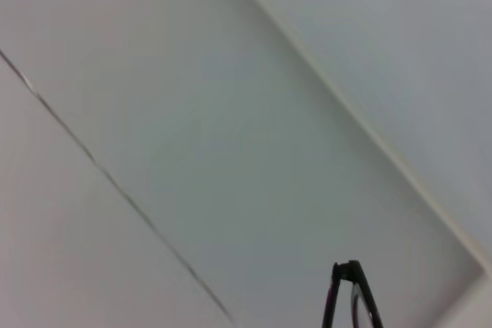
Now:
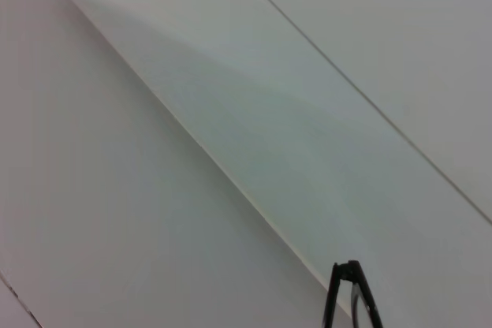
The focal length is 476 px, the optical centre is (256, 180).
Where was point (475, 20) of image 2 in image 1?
out of view
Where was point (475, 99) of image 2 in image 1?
out of view
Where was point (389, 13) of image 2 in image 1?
out of view
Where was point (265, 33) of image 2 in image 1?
out of view
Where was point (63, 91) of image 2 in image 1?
out of view
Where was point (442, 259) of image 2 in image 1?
out of view
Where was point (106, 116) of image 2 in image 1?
out of view
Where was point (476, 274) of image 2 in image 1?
out of view
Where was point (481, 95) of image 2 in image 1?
out of view
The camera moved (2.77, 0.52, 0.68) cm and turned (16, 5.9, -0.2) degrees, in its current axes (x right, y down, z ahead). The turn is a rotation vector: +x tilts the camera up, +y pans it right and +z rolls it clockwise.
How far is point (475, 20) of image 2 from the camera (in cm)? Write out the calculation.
In image 1: out of view, so can't triangulate
Depth by eye ~ 40.4 cm
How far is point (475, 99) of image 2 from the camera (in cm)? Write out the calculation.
In image 1: out of view, so can't triangulate
Depth by eye ~ 41.9 cm
